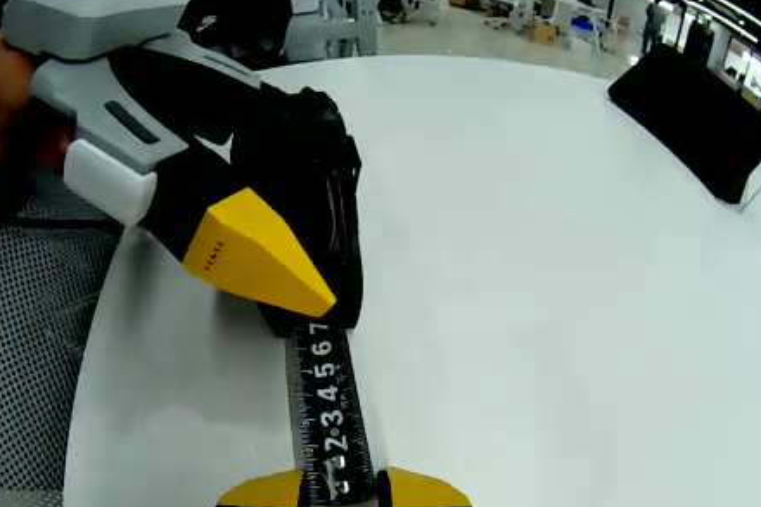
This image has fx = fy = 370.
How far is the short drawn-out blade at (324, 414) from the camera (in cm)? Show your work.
Actual span ≈ 2.1 cm
Endpoints: (299, 419), (360, 408)
Span in pixels = sqrt((360 - 299)^2 + (419 - 408)^2) = 62 px
Depth = focal length * actual span / span in pixels = 370 * 2.1 / 62 = 12.5 cm
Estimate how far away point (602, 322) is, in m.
0.16
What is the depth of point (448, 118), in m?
0.28
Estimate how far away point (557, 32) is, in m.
2.59
